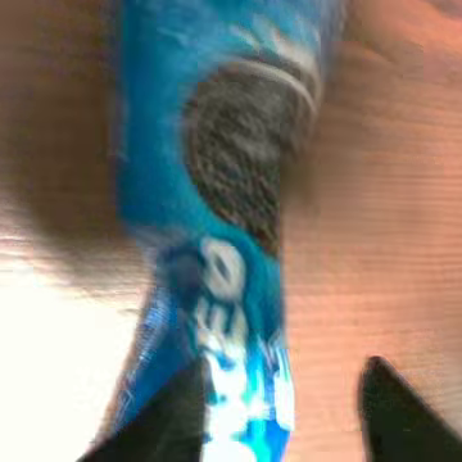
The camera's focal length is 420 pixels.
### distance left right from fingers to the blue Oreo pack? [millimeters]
Left: 9mm.

